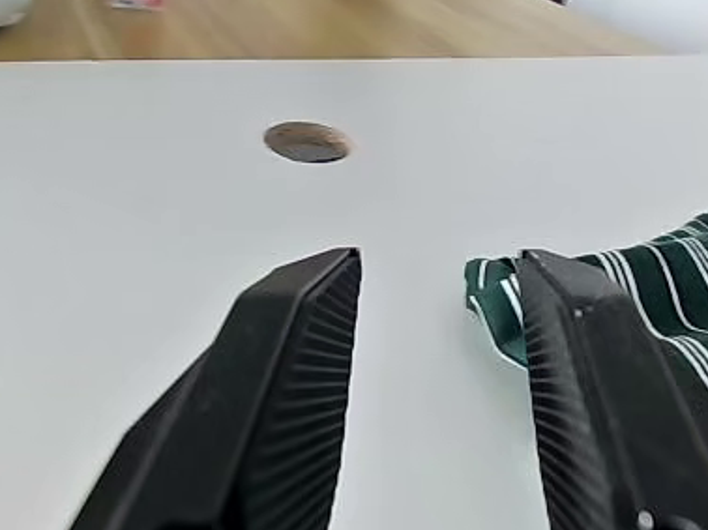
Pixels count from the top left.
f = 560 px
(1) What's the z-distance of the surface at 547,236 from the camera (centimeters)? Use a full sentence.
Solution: In camera coordinates, the surface at 547,236 has a depth of 29 centimeters.
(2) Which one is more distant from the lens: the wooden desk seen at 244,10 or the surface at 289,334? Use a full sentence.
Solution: Looking at the wooden desk seen at 244,10 and the surface at 289,334, the one further back is the wooden desk seen at 244,10.
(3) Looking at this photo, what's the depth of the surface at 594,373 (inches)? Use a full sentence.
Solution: The camera is separated from the surface at 594,373 by 2 inches.
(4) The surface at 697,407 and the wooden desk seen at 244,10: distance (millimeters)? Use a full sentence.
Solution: Between the surface at 697,407 and the wooden desk seen at 244,10, the distance is 543 millimeters.
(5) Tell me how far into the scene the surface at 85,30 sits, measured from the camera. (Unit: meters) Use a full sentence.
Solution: The range from the camera to the surface at 85,30 is 0.42 meters.
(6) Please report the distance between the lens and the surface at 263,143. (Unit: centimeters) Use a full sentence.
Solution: The z-distance from the camera to the surface at 263,143 is 33 centimeters.
